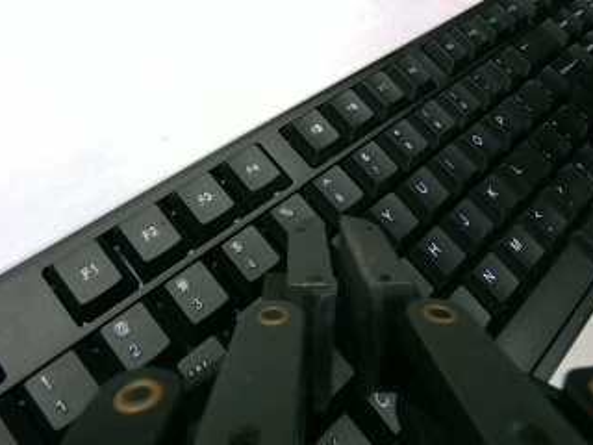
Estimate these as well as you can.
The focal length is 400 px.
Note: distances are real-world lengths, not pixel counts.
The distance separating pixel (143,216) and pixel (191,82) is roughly 3.1 inches.
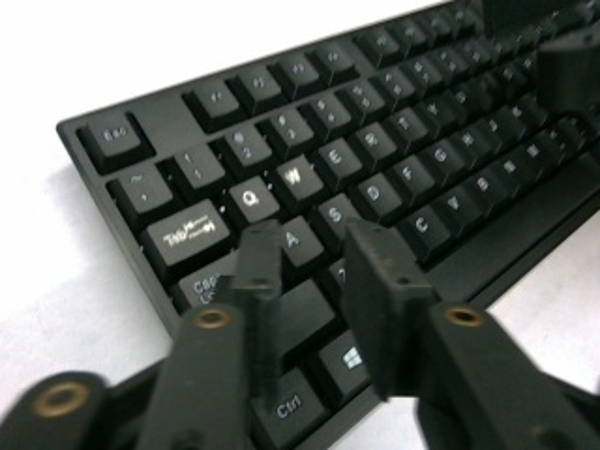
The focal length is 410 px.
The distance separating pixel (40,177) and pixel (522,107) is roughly 8.1 inches.
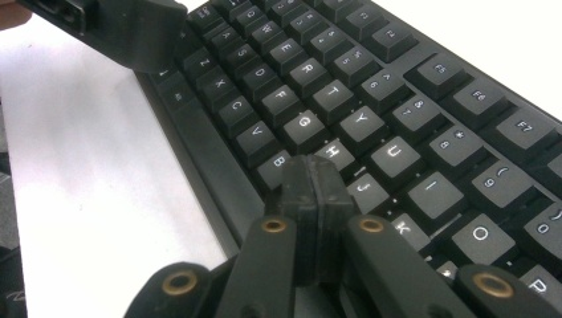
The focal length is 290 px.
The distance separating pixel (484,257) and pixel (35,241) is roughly 7.8 inches.
